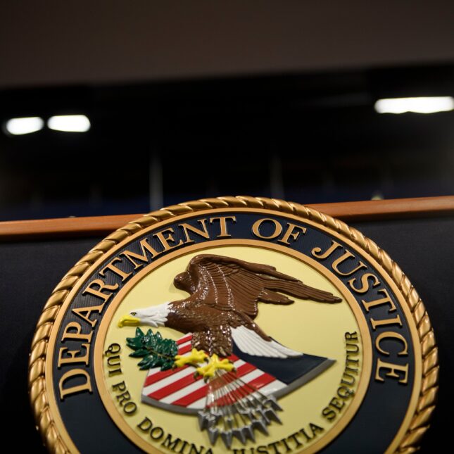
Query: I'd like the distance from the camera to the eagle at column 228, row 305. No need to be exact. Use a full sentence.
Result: From where the picture was taken, the eagle at column 228, row 305 is about 100 centimeters away.
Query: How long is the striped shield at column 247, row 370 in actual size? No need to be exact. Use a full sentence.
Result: The longest measurement of the striped shield at column 247, row 370 is around 21 centimeters.
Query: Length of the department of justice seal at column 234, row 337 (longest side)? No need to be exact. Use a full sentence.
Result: A ruler laid along the department of justice seal at column 234, row 337 would read about 44 centimeters.
